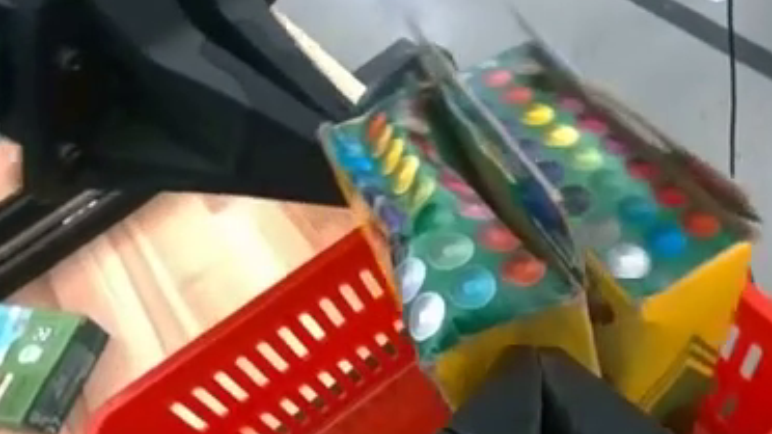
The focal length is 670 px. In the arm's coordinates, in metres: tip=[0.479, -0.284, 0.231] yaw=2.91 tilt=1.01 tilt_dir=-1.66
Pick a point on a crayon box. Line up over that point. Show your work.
Crayon box: at (528, 214)
Going straight down, the gripper lands at: (544, 371)
Gap right in the picture ≈ -0.001 m
Gap up in the picture ≈ 0.025 m
Picture right, in the arm's axes = (cos(yaw), sin(yaw)) = (cos(2.91), sin(2.91)) = (-0.973, 0.230)
Picture up, in the arm's axes = (-sin(yaw), cos(yaw)) = (-0.230, -0.973)
Move = gap right · picture right + gap up · picture up = -0.001 · (-0.973, 0.230) + 0.025 · (-0.230, -0.973) = (-0.005, -0.025) m
Goal = tip + move = (0.479, -0.284) + (-0.005, -0.025) = (0.474, -0.309) m
Distance to move = √((-0.005)² + (-0.025)²) = 0.025 m
Lined up already (within 0.02 m)? 0.025 ≥ 0.02, so no
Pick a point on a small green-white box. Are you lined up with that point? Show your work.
Small green-white box: at (5, 362)
Going straight down, the gripper lands at: (544, 371)
Gap right in the picture ≈ -0.353 m
Gap up in the picture ≈ 0.137 m
Picture right, in the arm's axes = (cos(yaw), sin(yaw)) = (cos(2.91), sin(2.91)) = (-0.973, 0.230)
Picture up, in the arm's axes = (-sin(yaw), cos(yaw)) = (-0.230, -0.973)
Move = gap right · picture right + gap up · picture up = -0.353 · (-0.973, 0.230) + 0.137 · (-0.230, -0.973) = (0.312, -0.214) m
Goal = tip + move = (0.479, -0.284) + (0.312, -0.214) = (0.791, -0.498) m
Distance to move = √(0.312² + (-0.214)²) = 0.378 m
Lined up (within 0.02 m)? 0.378 ≥ 0.02, so no
